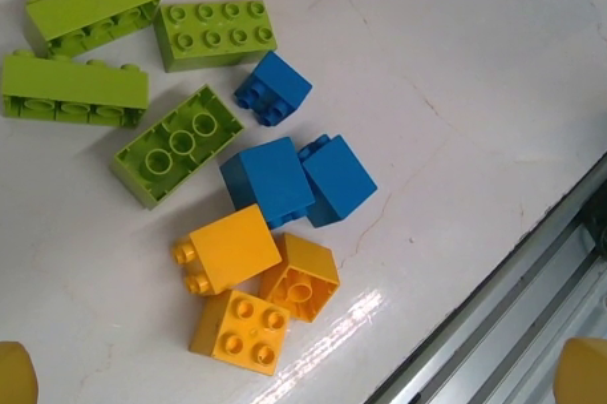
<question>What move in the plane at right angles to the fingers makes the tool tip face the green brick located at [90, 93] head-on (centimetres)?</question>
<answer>9.2 centimeters left, 0.1 centimeters up</answer>
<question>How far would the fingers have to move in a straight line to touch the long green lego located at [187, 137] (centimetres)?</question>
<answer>18.5 centimeters</answer>
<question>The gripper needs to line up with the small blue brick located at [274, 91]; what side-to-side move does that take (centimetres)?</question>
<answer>0.9 centimeters left</answer>
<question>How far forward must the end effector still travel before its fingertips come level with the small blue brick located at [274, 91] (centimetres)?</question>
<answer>20.3 centimeters</answer>
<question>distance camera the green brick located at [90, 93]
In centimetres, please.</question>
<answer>24.0 centimeters</answer>
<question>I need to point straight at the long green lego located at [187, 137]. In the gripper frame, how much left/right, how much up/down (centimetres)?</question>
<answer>5.2 centimeters left, 2.6 centimeters down</answer>
